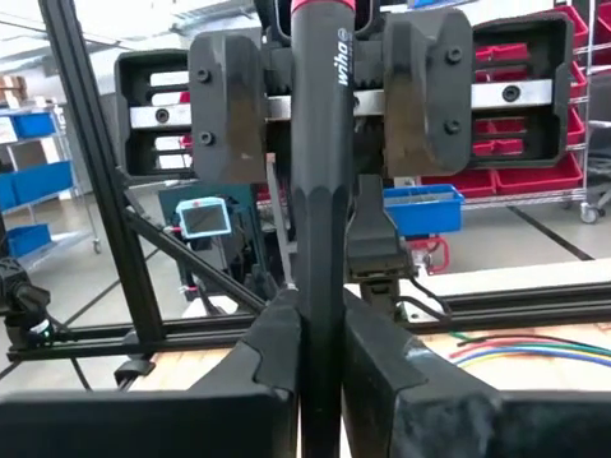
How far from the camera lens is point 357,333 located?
0.254 feet

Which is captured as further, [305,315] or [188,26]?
[188,26]

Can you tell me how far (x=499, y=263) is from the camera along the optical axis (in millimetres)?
2753

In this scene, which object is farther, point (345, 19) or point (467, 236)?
point (467, 236)

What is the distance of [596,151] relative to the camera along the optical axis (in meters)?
3.295

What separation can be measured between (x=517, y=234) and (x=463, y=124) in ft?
11.116

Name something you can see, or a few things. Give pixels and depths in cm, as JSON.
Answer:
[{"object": "black-handled screwdriver", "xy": [319, 128], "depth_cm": 8.6}]

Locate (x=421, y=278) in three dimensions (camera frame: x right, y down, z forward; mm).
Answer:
(191, 83, 701)

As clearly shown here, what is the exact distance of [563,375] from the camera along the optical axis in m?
0.472

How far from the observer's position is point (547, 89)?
164mm

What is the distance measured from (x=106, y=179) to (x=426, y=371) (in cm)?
58.2

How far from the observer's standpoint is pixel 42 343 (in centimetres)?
67.6

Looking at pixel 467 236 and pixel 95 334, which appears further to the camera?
pixel 467 236

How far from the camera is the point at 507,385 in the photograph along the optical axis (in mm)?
468

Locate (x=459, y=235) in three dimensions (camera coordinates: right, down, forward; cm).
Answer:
(119.9, 5.1, 332.9)

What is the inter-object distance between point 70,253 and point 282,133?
5.082m

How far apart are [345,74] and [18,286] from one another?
73.6 centimetres

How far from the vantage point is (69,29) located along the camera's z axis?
508 mm
